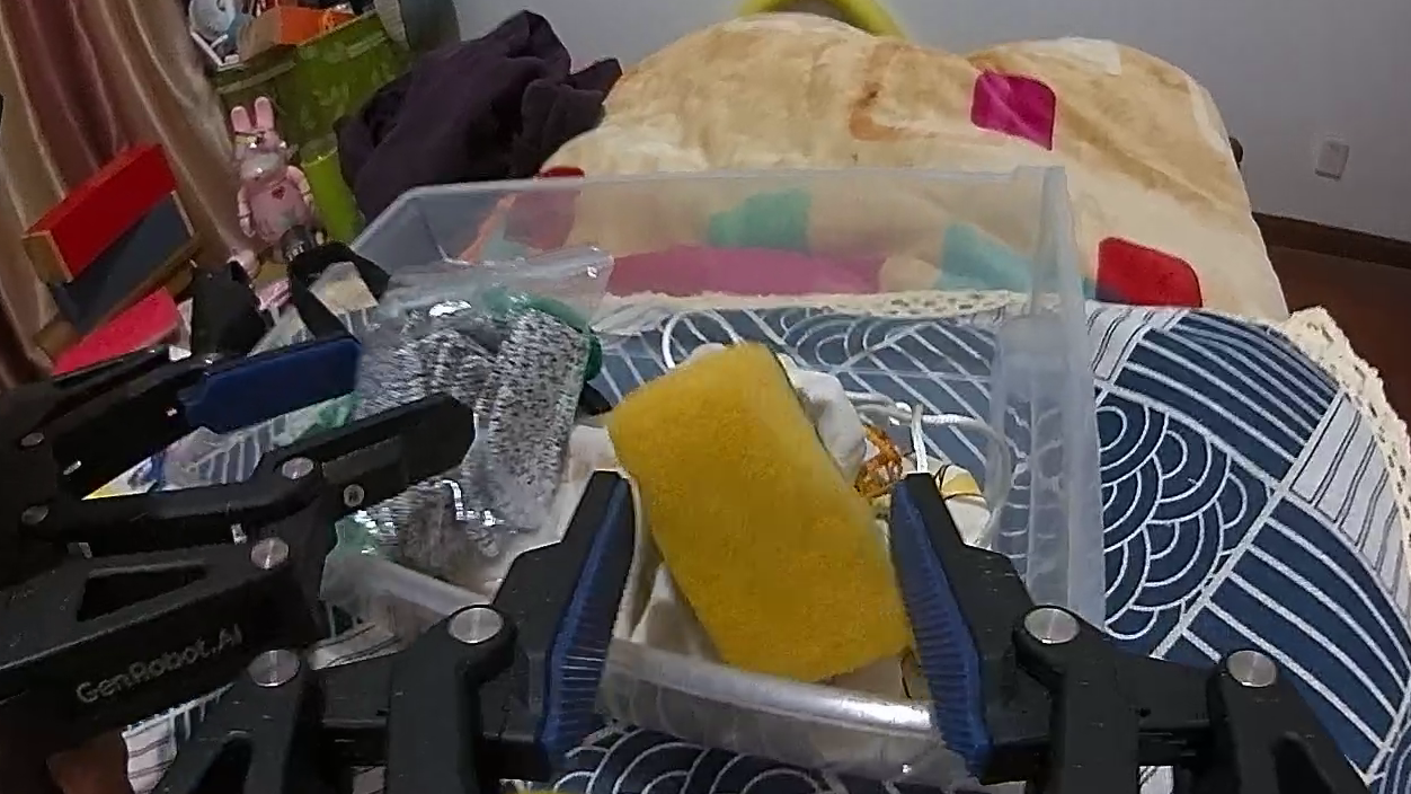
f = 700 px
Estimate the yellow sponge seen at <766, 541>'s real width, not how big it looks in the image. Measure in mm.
Around 35 mm across.

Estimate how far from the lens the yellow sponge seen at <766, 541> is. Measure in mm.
Roughly 119 mm from the viewpoint.

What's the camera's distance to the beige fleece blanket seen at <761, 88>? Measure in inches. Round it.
About 27 in.

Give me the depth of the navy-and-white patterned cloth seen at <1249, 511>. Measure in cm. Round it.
Looks like 16 cm.

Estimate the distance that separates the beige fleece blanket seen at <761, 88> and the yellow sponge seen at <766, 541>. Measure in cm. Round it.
Around 63 cm, point to point.

